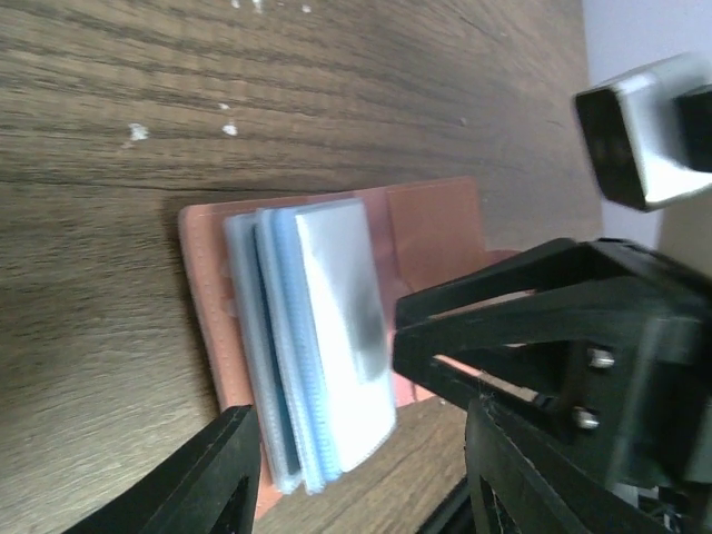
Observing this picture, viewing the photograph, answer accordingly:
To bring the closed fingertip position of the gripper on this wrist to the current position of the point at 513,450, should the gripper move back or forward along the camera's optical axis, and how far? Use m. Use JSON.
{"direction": "back", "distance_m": 0.026}

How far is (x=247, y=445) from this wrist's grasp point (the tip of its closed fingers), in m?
0.025

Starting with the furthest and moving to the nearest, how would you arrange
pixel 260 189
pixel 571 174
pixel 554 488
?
1. pixel 571 174
2. pixel 260 189
3. pixel 554 488

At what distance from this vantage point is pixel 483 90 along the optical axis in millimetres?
327

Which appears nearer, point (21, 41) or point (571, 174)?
point (21, 41)

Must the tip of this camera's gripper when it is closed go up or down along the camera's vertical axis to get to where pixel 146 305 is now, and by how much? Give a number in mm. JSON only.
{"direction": "up", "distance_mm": 25}

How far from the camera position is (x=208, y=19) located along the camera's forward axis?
0.488 feet

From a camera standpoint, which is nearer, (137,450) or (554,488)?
(554,488)

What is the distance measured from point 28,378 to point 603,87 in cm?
17.8

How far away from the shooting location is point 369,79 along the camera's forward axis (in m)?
0.218

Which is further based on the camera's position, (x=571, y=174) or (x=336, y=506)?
(x=571, y=174)

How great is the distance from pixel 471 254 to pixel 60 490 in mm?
201

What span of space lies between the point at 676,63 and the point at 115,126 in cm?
16.0

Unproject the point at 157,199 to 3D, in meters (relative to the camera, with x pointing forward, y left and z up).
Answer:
(0.132, 0.062, 0.022)

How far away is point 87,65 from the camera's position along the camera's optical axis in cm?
11.9

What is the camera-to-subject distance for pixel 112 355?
0.120 m

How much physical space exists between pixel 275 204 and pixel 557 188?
0.392 m

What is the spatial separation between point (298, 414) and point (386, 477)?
0.309 feet

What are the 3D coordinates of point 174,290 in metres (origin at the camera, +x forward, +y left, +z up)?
(0.134, 0.058, -0.006)

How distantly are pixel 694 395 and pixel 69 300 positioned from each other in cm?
16.8

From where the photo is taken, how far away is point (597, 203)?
614mm

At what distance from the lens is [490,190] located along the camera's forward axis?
32.6cm

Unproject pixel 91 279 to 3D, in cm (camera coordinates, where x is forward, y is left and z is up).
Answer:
(11.7, 7.3, -0.2)

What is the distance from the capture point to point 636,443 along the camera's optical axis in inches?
4.94

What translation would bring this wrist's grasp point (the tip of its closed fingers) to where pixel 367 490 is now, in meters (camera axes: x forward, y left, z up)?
(0.104, -0.003, -0.066)

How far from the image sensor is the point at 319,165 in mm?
187

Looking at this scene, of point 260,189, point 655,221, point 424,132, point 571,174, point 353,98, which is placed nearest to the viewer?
point 260,189
